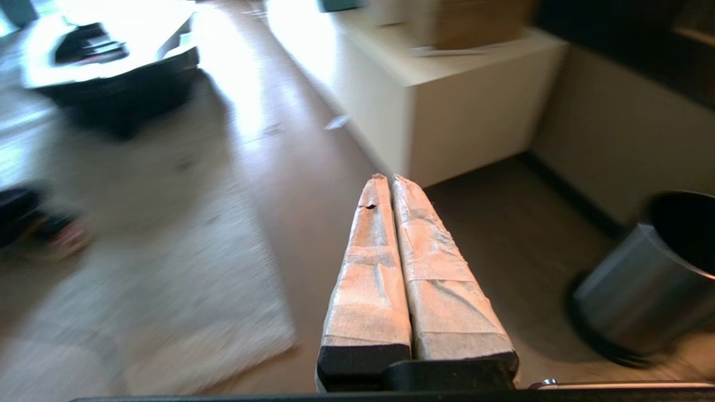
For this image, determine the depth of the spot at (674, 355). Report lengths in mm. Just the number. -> 738
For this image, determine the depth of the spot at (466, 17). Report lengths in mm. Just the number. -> 731
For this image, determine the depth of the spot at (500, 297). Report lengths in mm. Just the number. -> 846
